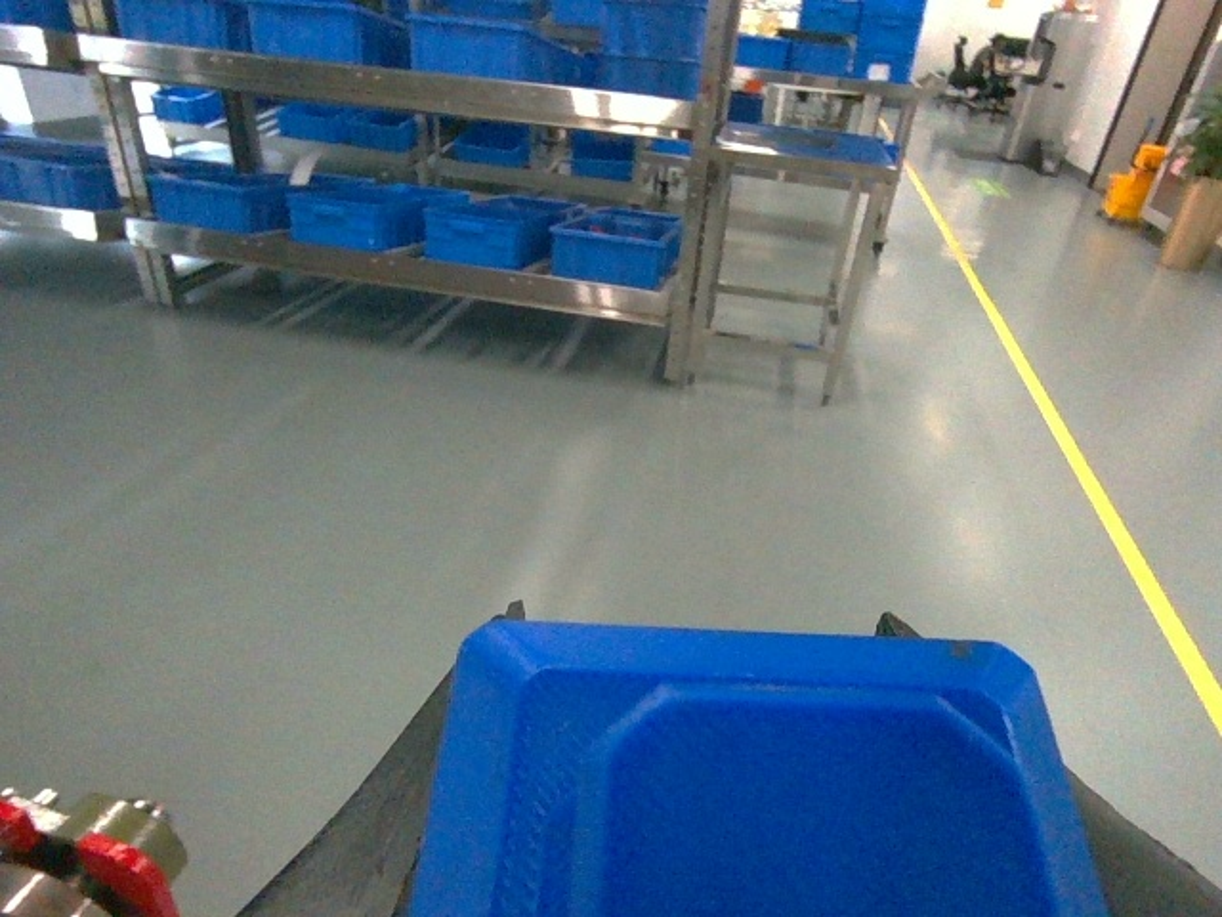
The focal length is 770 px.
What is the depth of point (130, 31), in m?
2.288
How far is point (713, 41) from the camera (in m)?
2.104
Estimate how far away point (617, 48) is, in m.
2.508
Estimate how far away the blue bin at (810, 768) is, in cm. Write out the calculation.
Actual size ≈ 5.3 cm
Edges: (438, 768), (1064, 768)
Size in the image = 1064 − 438 = 626 px
Depth = focal length × actual size ÷ size in the image = 770 × 5.3 ÷ 626 = 6.5 cm
